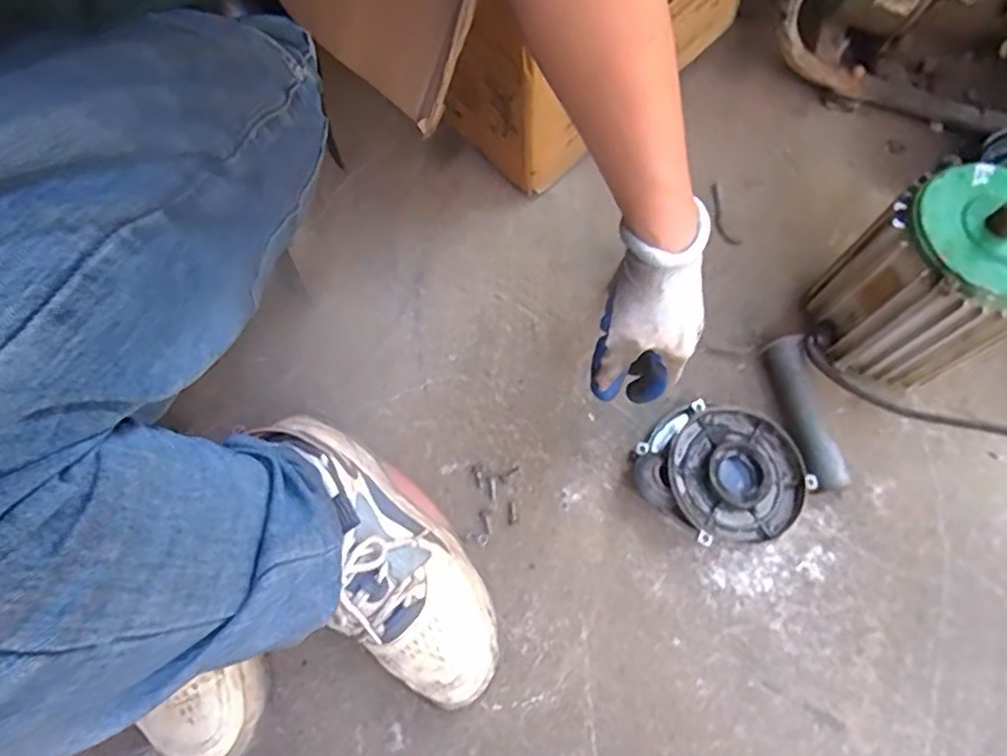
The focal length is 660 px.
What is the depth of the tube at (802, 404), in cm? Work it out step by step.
Edges: (779, 337), (831, 491)
Actual size ≈ 15.8 cm
Size in the image = √((831 − 779)² + (491 − 337)²) = 163 px
Distance = focal length × actual size ÷ size in the image = 660 × 15.8 ÷ 163 = 64.0 cm
